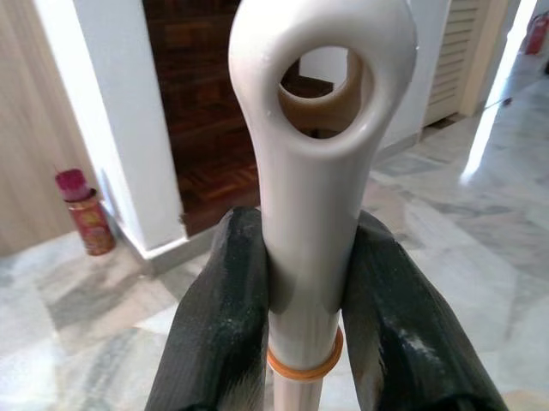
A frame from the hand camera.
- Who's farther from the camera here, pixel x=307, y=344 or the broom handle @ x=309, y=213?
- pixel x=307, y=344
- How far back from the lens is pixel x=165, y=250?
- approximately 1.091 meters
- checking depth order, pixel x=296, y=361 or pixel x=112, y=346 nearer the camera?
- pixel x=296, y=361
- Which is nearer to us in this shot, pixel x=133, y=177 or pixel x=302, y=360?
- pixel x=302, y=360
